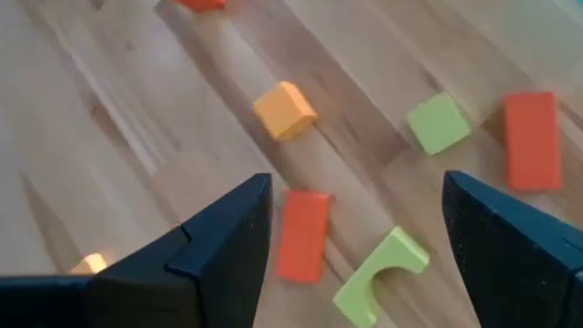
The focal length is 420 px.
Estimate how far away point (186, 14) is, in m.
0.35
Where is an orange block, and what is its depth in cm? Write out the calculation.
Pixel: (533, 135)
Edge pixels: (530, 94), (535, 189)
Size in the image = √((535 − 530)² + (189 − 94)²) = 95 px
Real size ≈ 5.9 cm
Depth = focal length × real size ÷ size in the image = 420 × 5.9 ÷ 95 = 26.1 cm
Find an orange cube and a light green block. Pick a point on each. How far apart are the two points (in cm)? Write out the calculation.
Orange cube: at (285, 112), depth ≈ 28.7 cm
Light green block: at (438, 124), depth ≈ 25.9 cm
Difference across the image ≈ 9.8 cm
Depth difference = 28.7 − 25.9 = 2.8 cm
Total distance = √(difference across the image² + depth difference²) = √(9.8² + 2.8²) = 10.2 cm
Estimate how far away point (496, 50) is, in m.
0.28
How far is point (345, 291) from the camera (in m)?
0.27
